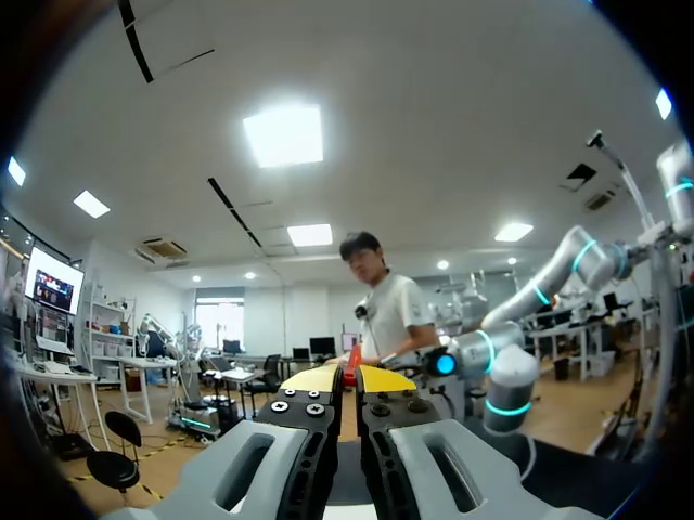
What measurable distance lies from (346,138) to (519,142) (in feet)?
5.836

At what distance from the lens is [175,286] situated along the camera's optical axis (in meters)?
4.551

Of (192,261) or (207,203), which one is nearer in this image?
(207,203)

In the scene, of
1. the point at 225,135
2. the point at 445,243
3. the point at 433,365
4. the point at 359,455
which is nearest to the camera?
the point at 433,365

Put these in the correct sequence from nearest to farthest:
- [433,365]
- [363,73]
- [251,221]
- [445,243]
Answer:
[433,365], [363,73], [251,221], [445,243]

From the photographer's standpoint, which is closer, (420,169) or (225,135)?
(225,135)

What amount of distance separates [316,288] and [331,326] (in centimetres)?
93.2

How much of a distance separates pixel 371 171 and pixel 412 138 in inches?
22.21

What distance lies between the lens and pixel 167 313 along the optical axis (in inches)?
161.18

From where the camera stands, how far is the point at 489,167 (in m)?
2.049

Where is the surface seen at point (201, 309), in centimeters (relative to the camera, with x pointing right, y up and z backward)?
(-396.6, -108.9, -502.5)

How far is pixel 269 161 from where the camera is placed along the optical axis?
1765 millimetres

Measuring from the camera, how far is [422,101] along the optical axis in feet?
4.483

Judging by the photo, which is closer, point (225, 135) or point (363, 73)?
point (363, 73)

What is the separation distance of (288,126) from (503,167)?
2.274m

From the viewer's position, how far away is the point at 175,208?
213.2cm

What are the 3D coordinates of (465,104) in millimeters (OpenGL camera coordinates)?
(914, 1320, -1336)

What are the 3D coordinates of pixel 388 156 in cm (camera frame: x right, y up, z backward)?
(34.3, 105.1, -196.9)

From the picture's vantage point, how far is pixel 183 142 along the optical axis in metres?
1.351

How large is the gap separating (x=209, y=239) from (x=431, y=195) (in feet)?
10.456

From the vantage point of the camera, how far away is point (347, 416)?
8.958 ft

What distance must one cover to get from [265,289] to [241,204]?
10.544 ft

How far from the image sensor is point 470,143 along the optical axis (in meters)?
1.757
